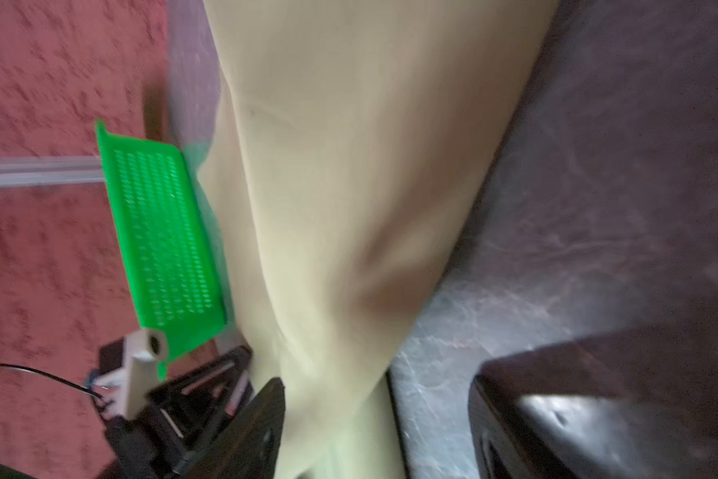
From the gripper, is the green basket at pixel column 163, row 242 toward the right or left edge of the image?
Left
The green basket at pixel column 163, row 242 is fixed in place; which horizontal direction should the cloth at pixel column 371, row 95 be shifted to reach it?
Left
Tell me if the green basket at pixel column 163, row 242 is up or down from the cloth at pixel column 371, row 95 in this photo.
Down
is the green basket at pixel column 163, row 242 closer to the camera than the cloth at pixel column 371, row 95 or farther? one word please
Farther
